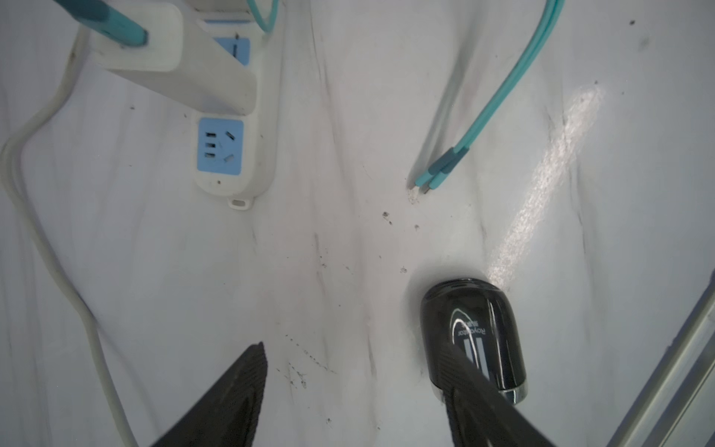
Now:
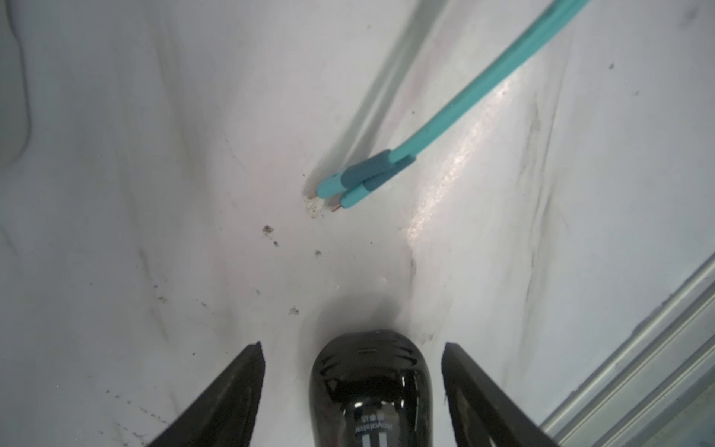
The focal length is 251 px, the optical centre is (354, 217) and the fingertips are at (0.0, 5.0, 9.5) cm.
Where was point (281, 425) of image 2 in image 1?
[396, 371]
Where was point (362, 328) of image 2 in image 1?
[452, 278]
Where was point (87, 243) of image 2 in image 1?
[289, 232]
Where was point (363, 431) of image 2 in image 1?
[464, 335]
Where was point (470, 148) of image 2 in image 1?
[508, 146]
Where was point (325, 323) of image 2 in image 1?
[425, 278]
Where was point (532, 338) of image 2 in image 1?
[602, 289]
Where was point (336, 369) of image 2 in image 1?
[438, 294]
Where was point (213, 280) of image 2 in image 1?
[354, 250]
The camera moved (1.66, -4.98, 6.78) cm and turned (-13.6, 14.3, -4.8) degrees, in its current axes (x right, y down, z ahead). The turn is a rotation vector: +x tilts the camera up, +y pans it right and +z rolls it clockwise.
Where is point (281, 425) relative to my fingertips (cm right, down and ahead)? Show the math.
Match in image 1: (396, 371)
Lens distortion: small
With the camera's turn undone = (396, 371) rotated by (13.6, -14.3, 4.8) degrees = (322, 298)
Disparity in y = 298 − 425 = -127 px
Pixels from centre = 298 − 217 = 81 px
Depth = (focal length × move down − pixels from centre × move ahead) / disparity = (251 × (-4.98) − 81 × 6.78) / (-127) = (-1249.98 − 549.18) / (-127) = -1799.16 / (-127) = 14.2 cm
Right of the camera ≈ -4.1 cm
Down from the camera ≈ 11.1 cm
Offset = (right, down, depth) − fingertips = (-4.1, 11.1, 14.2) − (0.0, 5.0, 9.5) = (-4.1, 6.1, 4.7) cm
Between the fingers? no
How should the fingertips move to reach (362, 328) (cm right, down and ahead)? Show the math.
Match in image 1: (452, 278)
Lens distortion: small
With the camera's turn undone = (452, 278) rotated by (13.6, -14.3, 4.8) degrees = (380, 220)
Disparity in y = 220 − 328 = -108 px
Pixels from centre = 220 − 217 = 3 px
Depth = (focal length × move down − pixels from centre × move ahead) / disparity = (251 × (-4.98) − 3 × 6.78) / (-108) = (-1249.98 − 20.34) / (-108) = -1270.32 / (-108) = 11.8 cm
Right of the camera ≈ 0.4 cm
Down from the camera ≈ 4.9 cm
Offset = (right, down, depth) − fingertips = (0.4, 4.9, 11.8) − (0.0, 5.0, 9.5) = (0.4, -0.1, 2.3) cm
Between the fingers? no
